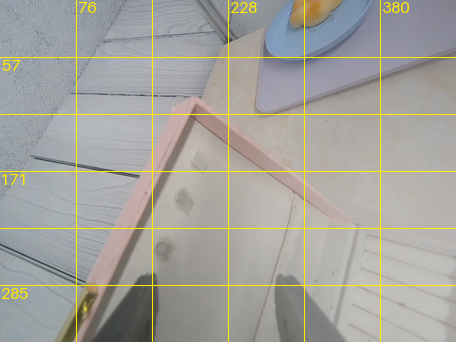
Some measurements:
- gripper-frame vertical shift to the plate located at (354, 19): Up: 7 cm.
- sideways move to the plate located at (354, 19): Right: 23 cm.
